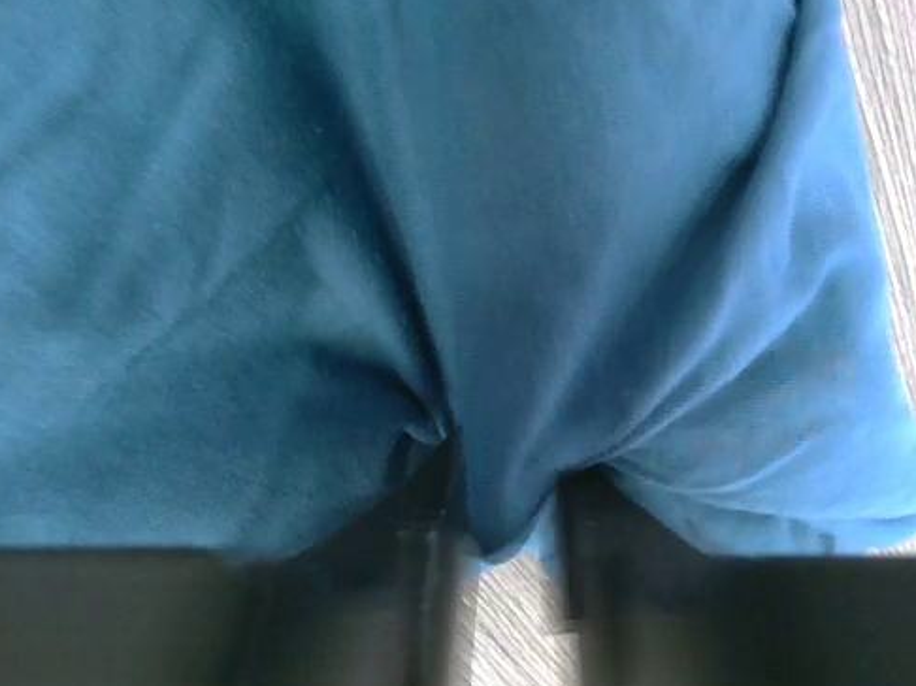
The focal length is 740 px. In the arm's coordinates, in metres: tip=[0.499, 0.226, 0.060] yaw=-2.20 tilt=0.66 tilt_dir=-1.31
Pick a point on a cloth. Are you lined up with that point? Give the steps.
Cloth: at (311, 189)
Going straight down, the gripper lands at: (449, 374)
Offset right in the image ≈ -0.031 m
Offset up in the image ≈ 0.049 m
Image right, in the arm's axes = (cos(yaw), sin(yaw)) = (cos(-2.20), sin(-2.20)) = (-0.589, -0.808)
Image up, in the arm's axes = (-sin(yaw), cos(yaw)) = (0.808, -0.589)
Move = offset right × image right + offset up × image up = -0.031 × (-0.589, -0.808) + 0.049 × (0.808, -0.589) = (0.058, -0.004) m
Target = tip + move = (0.499, 0.226) + (0.058, -0.004) = (0.557, 0.222) m
Length of the move = √(0.058² + (-0.004)²) = 0.058 m
Lined up (within 0.02 m)? 0.058 ≥ 0.02, so no
